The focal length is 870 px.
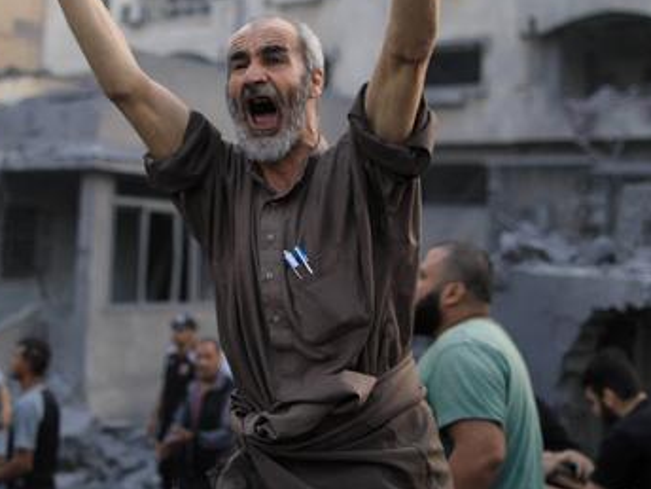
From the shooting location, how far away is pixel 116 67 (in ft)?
6.22

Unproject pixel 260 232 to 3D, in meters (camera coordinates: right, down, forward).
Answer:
(-0.14, -0.03, 1.85)

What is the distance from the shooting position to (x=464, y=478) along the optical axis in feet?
8.53

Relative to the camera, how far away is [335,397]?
167cm

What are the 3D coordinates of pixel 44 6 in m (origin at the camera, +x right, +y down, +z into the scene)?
(-9.08, -7.68, 26.84)

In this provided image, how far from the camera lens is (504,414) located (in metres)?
2.74

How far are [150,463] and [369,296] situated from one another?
982 centimetres

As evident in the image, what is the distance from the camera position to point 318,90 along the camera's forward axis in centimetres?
194

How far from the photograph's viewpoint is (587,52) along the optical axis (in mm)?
20931

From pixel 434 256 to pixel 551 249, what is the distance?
684cm

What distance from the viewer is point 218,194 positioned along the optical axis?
1953mm

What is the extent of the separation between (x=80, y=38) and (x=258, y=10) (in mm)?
20613

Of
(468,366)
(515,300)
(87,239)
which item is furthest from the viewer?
(87,239)

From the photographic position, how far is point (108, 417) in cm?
1292

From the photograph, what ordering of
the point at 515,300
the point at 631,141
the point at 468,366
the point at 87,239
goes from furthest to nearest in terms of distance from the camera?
the point at 631,141 → the point at 87,239 → the point at 515,300 → the point at 468,366

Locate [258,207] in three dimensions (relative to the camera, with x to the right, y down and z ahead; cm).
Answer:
(-15, -8, 188)

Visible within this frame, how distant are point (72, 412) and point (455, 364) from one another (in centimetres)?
1025

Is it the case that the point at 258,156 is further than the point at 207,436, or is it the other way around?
the point at 207,436

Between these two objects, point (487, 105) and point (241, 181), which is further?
point (487, 105)

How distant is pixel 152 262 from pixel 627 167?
392 inches

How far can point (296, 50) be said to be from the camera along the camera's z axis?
1876 mm

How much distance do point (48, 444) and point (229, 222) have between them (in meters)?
4.27

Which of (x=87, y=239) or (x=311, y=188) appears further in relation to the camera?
(x=87, y=239)
